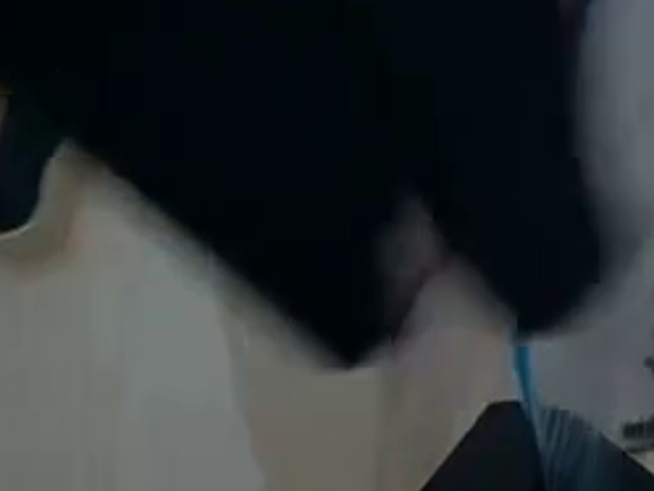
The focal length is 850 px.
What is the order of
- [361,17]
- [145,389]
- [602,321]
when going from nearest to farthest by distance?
[361,17], [602,321], [145,389]

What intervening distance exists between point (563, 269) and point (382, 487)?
7.54 inches

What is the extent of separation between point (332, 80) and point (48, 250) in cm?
26.0

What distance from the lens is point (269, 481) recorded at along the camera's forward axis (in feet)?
0.831

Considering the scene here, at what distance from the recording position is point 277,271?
8.4cm

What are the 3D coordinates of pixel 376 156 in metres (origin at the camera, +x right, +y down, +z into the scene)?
(0.004, -0.006, 0.062)

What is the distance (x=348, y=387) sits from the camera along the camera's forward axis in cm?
25.9

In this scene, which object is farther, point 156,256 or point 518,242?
point 156,256

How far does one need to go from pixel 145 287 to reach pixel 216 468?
0.066 metres

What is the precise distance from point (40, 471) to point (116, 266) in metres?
0.069

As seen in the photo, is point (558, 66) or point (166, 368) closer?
point (558, 66)

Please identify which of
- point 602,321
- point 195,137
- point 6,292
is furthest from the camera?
point 6,292

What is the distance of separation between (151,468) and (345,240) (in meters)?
0.198

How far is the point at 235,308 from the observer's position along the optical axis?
27.8 centimetres

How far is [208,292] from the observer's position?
28.2cm

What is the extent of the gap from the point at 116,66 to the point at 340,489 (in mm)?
191

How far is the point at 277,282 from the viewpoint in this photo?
0.084 metres

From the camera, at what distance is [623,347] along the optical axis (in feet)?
0.797

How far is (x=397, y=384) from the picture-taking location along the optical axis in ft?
0.838

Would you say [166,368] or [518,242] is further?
[166,368]

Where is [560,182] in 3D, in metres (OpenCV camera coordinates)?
(0.018, -0.005, 0.065)

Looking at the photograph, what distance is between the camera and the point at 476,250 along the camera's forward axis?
6.1cm

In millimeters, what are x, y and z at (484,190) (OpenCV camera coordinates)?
(11, -4, 60)
